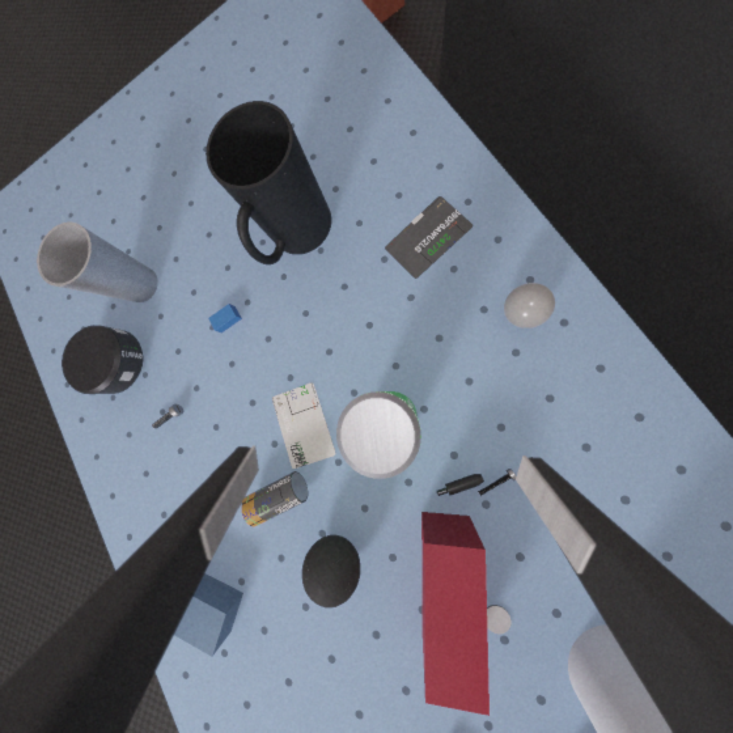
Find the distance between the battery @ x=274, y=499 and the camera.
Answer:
Estimated at 27.6 centimetres.
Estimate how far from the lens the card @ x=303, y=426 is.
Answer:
The card @ x=303, y=426 sits about 31.1 centimetres away.
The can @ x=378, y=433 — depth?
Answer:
It's about 16.4 centimetres away.
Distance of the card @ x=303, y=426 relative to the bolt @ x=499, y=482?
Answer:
About 21.2 centimetres, straight-line.
